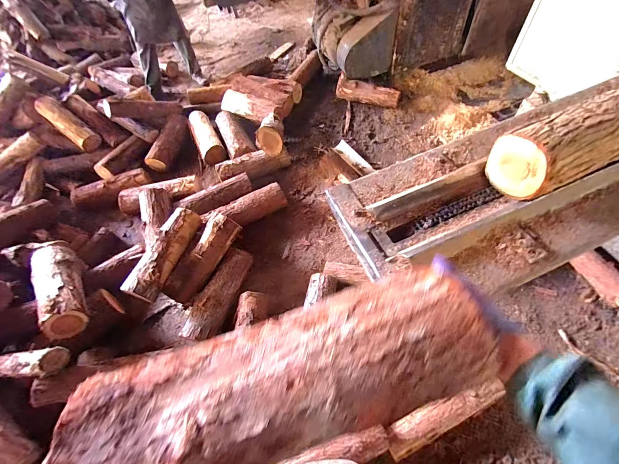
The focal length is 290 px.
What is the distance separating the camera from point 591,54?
1.024m

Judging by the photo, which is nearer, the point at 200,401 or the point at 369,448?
the point at 200,401

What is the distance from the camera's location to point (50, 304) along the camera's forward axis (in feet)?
3.934

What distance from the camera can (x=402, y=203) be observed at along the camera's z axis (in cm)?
67.3

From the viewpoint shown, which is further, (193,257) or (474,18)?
(474,18)

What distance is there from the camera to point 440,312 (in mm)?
317

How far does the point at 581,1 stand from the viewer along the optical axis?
3.243 feet

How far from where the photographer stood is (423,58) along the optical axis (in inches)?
90.77

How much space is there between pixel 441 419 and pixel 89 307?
1.634 metres

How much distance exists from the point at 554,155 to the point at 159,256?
4.846ft

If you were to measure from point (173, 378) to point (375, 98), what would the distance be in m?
2.371

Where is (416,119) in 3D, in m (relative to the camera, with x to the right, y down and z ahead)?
(0.806, -0.854, 2.156)

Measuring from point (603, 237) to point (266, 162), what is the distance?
5.477ft

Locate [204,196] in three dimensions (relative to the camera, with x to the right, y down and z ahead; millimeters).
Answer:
(-636, -213, 1728)

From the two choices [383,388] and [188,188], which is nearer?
[383,388]

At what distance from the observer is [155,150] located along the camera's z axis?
2025mm

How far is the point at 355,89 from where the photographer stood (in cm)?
224.4

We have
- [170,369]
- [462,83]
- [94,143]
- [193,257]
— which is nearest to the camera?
[170,369]

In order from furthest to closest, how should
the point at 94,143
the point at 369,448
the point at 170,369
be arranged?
the point at 94,143
the point at 369,448
the point at 170,369

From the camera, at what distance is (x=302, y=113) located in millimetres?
2292

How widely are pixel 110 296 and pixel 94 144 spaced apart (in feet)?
4.279

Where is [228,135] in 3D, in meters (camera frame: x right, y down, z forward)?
(-0.589, -0.704, 2.089)

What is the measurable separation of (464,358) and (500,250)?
38.3 cm
